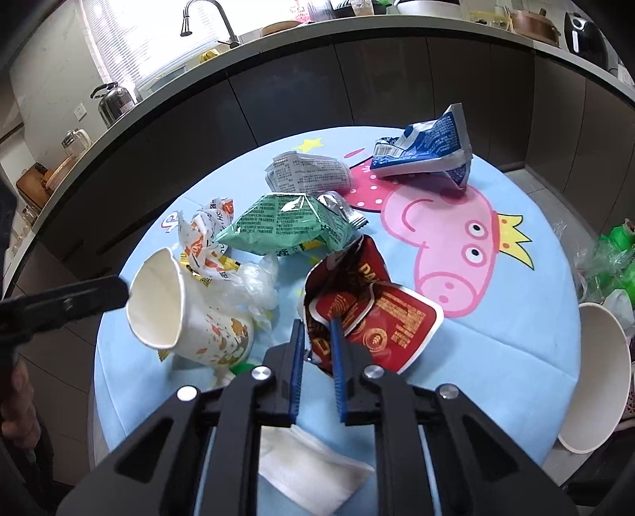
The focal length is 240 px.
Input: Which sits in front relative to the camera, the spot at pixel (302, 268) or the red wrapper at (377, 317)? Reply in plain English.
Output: The red wrapper at (377, 317), I think.
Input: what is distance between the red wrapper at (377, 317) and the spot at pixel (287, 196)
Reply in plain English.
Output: roughly 10.9 cm
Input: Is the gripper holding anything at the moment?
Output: No, its jaws are open with nothing gripped between them.
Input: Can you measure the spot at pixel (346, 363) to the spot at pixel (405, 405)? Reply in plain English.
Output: Somewhere around 3.0 cm.
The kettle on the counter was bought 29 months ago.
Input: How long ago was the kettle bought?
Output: 29 months ago
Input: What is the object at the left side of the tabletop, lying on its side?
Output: It is a white paper cup with a colourful pattern on its outside.
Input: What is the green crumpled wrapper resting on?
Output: It is lying on the round table with the light blue cover, among other bits of rubbish.
